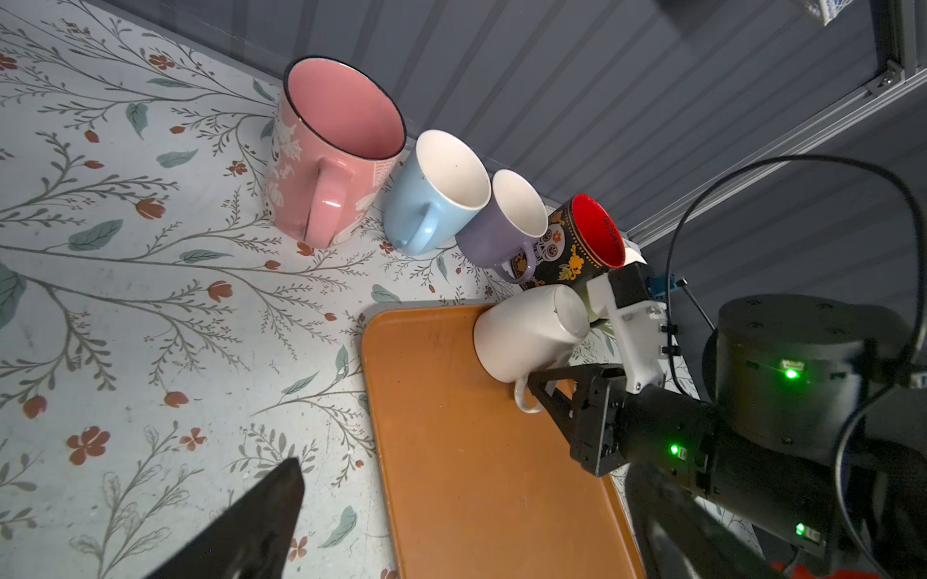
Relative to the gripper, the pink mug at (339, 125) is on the left.
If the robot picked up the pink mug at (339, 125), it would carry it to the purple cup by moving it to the right in the frame.
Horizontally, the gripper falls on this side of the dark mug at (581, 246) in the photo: left
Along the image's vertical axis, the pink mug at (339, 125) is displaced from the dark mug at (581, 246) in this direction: up.
